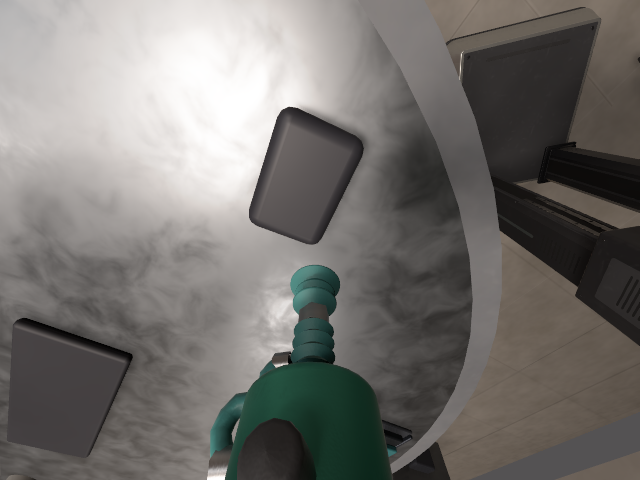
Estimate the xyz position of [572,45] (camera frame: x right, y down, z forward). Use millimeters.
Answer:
(783, -603, 759)

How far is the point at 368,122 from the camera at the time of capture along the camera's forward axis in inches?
9.65

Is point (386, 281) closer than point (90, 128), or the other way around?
point (90, 128)

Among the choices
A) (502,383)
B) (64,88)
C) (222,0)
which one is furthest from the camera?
(502,383)

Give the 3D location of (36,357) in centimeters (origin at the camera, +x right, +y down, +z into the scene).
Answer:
(-46.6, 19.3, 40.3)

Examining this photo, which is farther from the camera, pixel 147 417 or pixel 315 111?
pixel 147 417

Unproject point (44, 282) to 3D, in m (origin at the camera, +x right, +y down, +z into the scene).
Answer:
(-0.391, 0.060, 0.348)

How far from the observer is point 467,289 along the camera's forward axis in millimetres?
352

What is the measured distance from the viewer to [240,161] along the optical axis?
264 mm

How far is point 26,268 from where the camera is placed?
13.21 inches

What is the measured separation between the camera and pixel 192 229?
1.001ft

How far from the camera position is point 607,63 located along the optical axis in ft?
3.234

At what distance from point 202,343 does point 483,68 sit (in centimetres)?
109.3

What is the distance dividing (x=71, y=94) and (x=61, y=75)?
0.050 ft

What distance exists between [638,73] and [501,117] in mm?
727

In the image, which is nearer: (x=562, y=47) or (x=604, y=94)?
(x=562, y=47)

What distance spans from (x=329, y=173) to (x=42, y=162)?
0.311 metres

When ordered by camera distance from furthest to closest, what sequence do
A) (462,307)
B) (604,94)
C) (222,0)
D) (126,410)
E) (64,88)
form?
(604,94) → (126,410) → (462,307) → (64,88) → (222,0)

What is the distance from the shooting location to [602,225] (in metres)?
0.484

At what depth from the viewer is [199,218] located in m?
0.298

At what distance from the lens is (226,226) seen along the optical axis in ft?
0.994

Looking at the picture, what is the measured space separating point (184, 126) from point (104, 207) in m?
0.148

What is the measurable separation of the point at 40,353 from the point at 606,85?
1.950 meters
